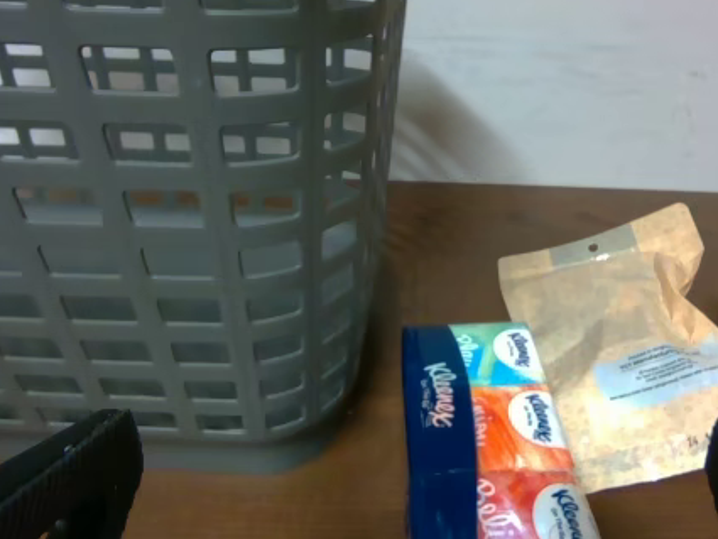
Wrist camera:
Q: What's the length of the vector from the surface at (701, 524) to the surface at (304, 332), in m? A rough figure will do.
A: They're about 0.22 meters apart.
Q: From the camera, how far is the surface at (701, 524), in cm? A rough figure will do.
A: Depth: 25 centimeters.
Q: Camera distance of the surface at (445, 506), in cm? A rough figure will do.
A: Around 21 centimeters.
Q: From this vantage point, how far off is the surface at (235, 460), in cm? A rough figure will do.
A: 29 centimeters, roughly.
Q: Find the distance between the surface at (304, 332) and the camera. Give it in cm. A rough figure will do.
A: About 23 centimeters.
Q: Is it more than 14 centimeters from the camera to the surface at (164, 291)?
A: yes
